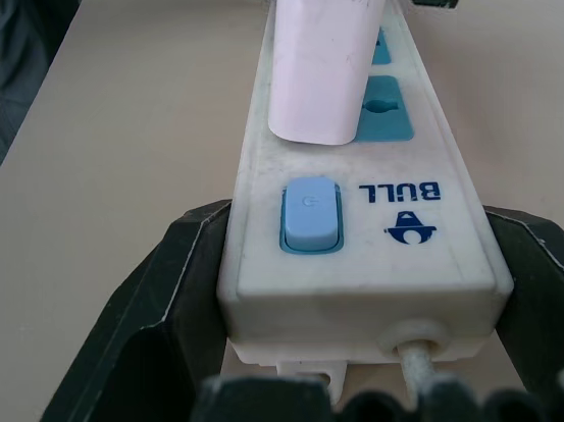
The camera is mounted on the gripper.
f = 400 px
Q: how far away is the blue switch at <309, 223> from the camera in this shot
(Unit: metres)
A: 0.078 m
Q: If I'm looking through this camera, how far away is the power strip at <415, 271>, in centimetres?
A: 7.3 cm
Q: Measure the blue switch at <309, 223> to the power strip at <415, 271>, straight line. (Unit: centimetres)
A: 2.2 cm
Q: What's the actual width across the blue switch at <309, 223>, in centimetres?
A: 1.1 cm
